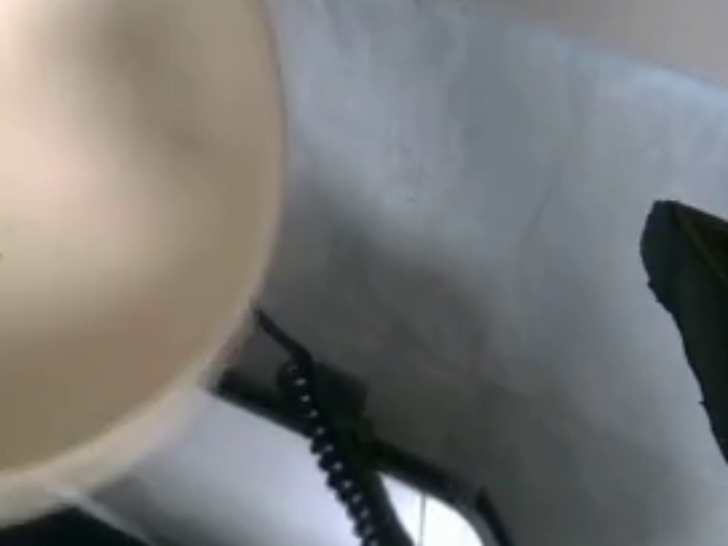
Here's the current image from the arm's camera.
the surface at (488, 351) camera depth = 693 millimetres
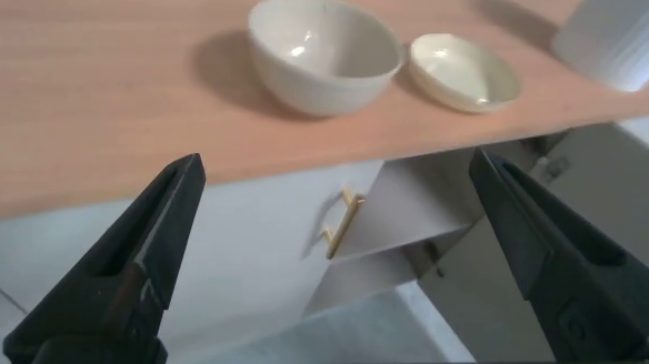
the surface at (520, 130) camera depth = 414 millimetres
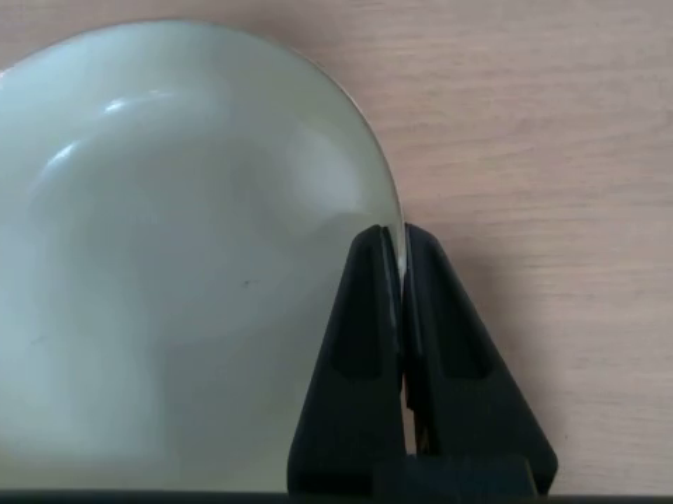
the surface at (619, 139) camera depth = 138 millimetres
